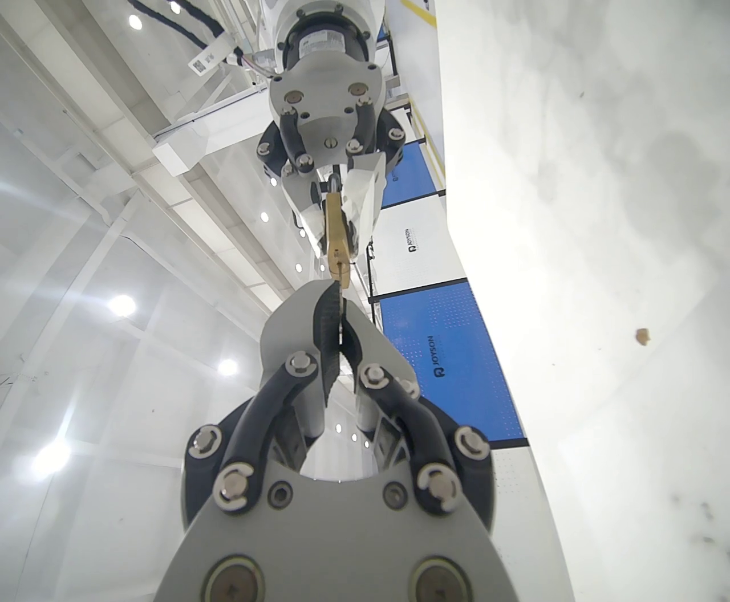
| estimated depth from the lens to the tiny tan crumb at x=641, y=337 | 0.17 metres |
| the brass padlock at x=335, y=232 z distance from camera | 0.14 metres |
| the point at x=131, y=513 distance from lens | 2.71 metres |
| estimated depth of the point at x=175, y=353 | 3.53 metres |
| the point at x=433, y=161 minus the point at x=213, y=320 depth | -0.58 metres |
